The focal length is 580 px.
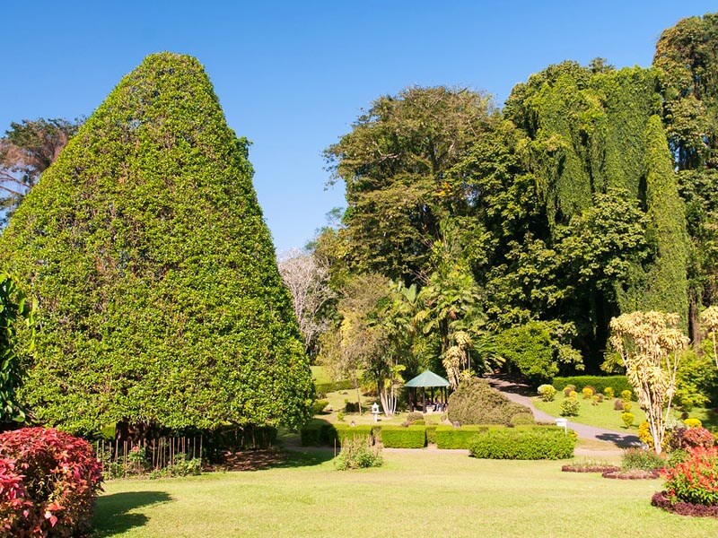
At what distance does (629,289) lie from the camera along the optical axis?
3462 cm

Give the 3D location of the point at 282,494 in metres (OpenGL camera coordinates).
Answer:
(-1.46, -4.28, -10.91)

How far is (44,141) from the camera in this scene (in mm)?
38406

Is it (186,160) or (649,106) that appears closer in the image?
(186,160)

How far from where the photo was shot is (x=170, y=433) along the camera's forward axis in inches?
630

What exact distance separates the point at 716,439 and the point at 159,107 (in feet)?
62.7

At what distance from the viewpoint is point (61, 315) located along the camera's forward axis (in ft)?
48.3

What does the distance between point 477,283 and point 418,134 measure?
12.5 meters

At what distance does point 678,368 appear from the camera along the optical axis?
25.8m

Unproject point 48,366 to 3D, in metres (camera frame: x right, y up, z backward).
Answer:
(-7.75, -2.43, -14.33)

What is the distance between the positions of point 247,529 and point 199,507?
173 centimetres

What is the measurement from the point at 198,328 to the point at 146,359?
1.50 m

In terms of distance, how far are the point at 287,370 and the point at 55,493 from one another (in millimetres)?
9232

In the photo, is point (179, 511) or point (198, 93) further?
point (198, 93)

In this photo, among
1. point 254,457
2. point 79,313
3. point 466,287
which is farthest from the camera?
point 466,287

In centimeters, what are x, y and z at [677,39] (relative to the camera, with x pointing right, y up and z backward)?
(2292, 1658, -4144)

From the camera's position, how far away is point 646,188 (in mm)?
36750

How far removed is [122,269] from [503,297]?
95.0 ft

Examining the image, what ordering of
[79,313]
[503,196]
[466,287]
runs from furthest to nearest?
[503,196]
[466,287]
[79,313]

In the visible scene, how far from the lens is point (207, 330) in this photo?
15266mm

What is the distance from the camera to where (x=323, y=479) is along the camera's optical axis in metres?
14.0

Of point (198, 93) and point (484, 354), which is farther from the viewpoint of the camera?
point (484, 354)

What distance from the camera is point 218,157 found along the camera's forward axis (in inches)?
639
